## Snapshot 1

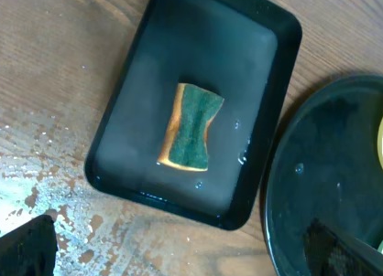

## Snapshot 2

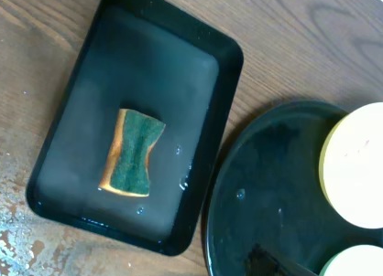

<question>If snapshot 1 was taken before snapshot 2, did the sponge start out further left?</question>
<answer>No.</answer>
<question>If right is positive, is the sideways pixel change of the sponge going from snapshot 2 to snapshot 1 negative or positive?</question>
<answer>Positive.</answer>
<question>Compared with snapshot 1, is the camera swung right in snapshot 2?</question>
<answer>Yes.</answer>
